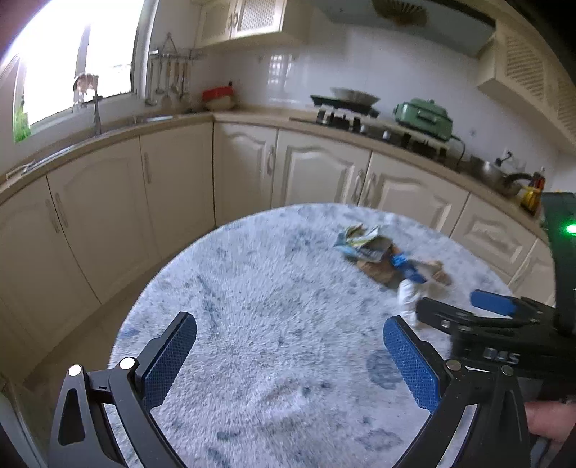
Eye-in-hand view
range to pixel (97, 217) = 70.8 cm
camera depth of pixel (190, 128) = 96.1 cm
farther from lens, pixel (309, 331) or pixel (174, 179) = Pixel (174, 179)
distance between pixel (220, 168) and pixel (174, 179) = 28.6 cm
